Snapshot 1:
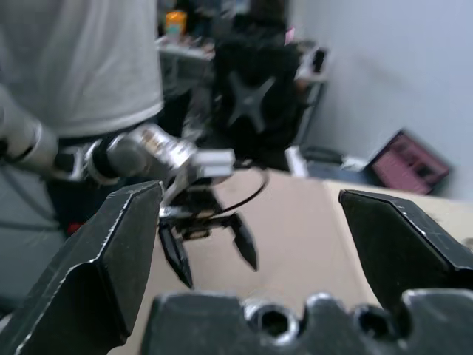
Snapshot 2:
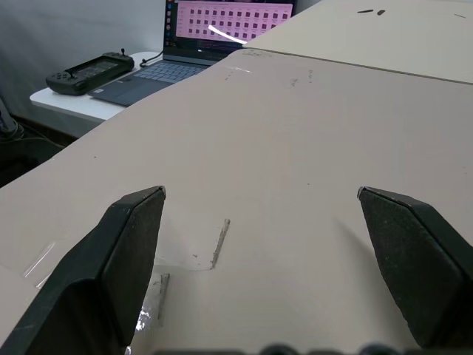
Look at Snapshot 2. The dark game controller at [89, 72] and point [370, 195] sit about 719 mm from each other.
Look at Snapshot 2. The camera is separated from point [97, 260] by 61 mm.
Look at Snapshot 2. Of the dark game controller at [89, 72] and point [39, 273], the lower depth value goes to point [39, 273].
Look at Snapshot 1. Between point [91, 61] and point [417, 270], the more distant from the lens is point [91, 61].
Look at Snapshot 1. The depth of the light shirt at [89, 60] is 534 mm.
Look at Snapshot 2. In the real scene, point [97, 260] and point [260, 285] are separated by 63 mm, point to point.
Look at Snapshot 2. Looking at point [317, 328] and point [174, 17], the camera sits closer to point [317, 328].
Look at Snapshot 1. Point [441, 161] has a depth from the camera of 858 mm.
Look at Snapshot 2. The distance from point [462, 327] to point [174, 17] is 828 mm.
